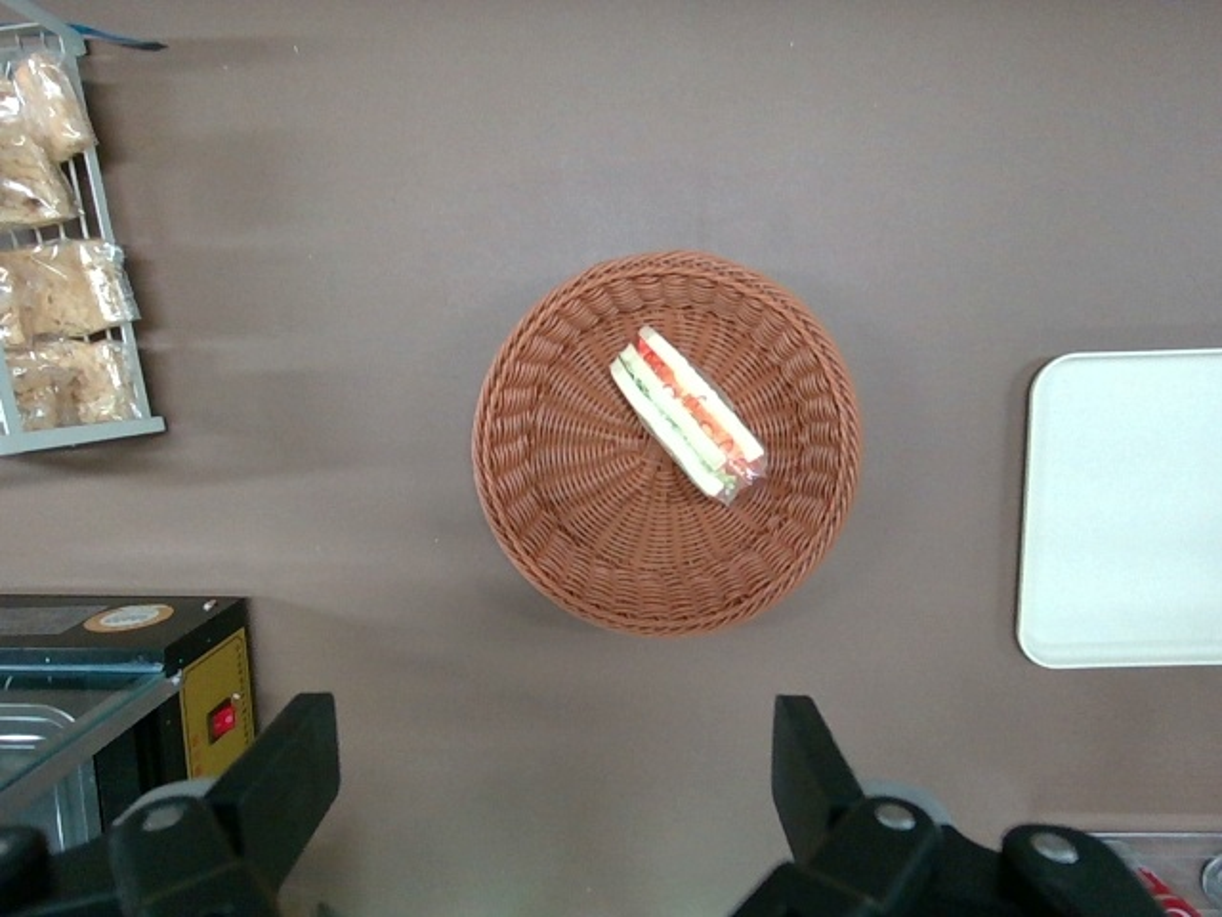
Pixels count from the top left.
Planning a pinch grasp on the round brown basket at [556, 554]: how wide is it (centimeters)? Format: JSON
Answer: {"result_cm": 29.0}
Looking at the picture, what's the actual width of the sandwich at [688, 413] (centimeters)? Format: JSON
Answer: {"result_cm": 5.3}
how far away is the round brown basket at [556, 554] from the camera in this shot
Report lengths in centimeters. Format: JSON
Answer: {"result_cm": 60.2}
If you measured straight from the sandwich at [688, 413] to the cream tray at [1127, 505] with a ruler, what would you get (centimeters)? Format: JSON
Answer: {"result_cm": 39.3}
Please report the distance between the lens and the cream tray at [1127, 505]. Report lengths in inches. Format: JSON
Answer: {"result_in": 24.0}
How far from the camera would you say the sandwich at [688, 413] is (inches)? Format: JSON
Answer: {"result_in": 20.0}
